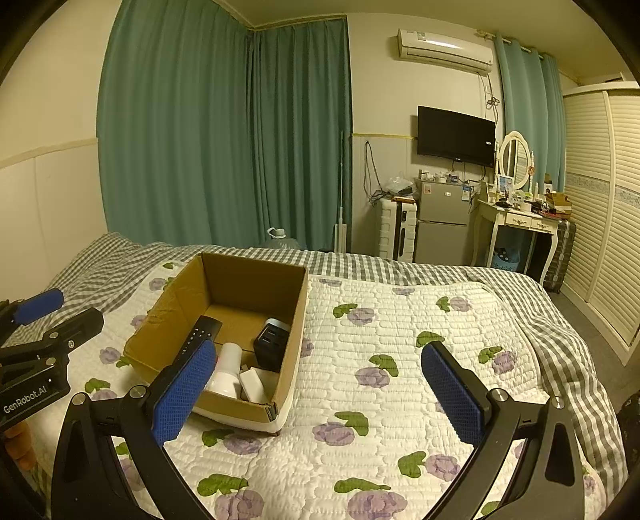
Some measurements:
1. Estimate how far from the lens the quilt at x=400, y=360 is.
The camera sees the quilt at x=400, y=360 at a depth of 33.6 cm.
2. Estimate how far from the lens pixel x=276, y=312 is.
The camera sees pixel x=276, y=312 at a depth of 40.8 cm.
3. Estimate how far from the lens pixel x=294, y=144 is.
The camera sees pixel x=294, y=144 at a depth of 200.3 cm.
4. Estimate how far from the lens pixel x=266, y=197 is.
The camera sees pixel x=266, y=197 at a depth of 225.2 cm.
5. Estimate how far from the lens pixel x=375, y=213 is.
The camera sees pixel x=375, y=213 at a depth of 188.5 cm.
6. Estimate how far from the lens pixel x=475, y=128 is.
The camera sees pixel x=475, y=128 at a depth of 151.4 cm.
